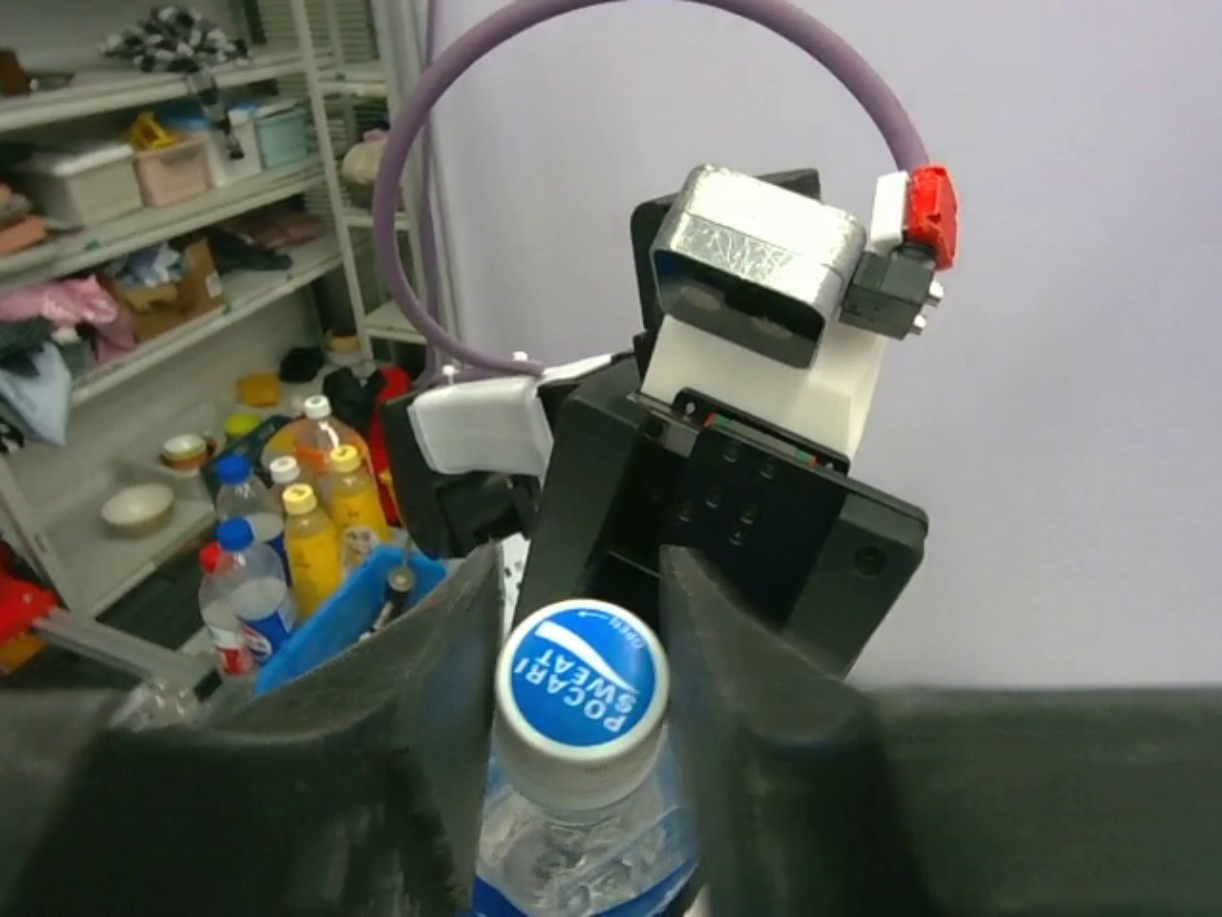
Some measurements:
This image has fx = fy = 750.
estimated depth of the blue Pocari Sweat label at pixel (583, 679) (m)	0.122
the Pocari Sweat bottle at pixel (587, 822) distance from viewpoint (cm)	13.1
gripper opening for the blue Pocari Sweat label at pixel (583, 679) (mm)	23
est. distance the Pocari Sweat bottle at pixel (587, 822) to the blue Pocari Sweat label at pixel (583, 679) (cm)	2.9
